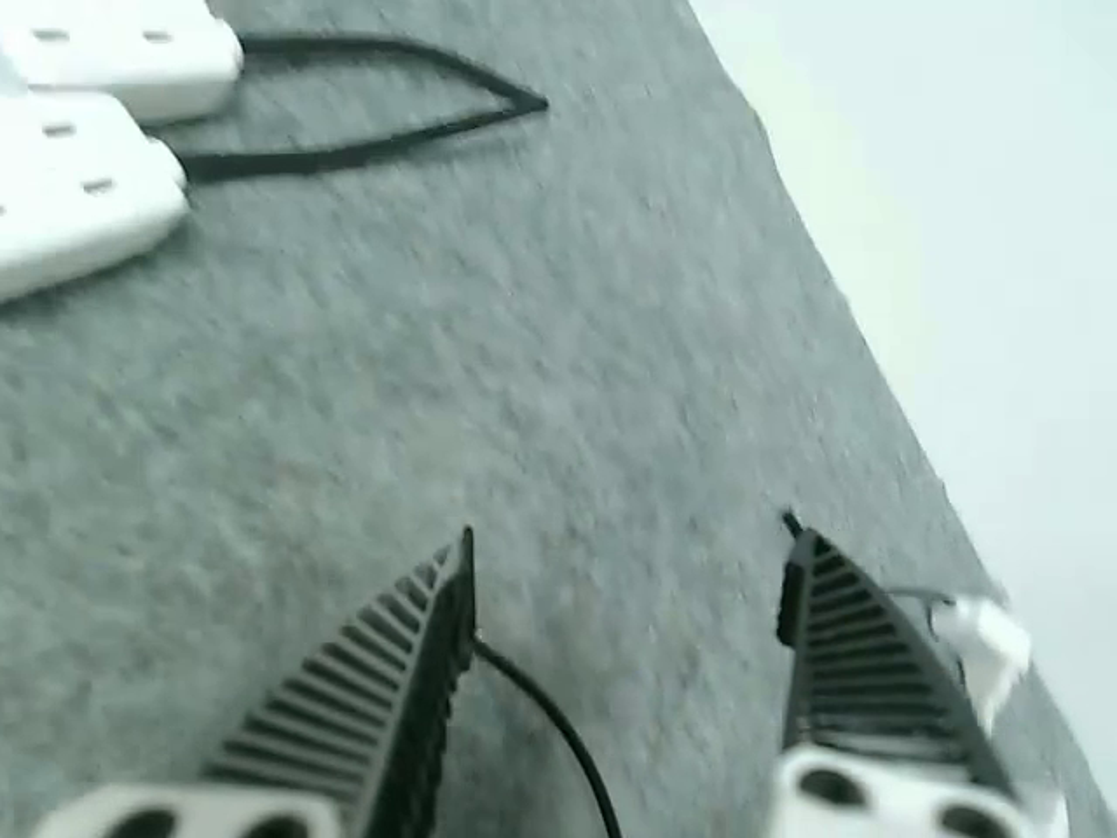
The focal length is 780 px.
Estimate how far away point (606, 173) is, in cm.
30.3
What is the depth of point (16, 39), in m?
0.147
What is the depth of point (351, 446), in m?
0.192
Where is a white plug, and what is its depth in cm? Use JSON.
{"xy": [91, 191], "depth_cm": 15.0}
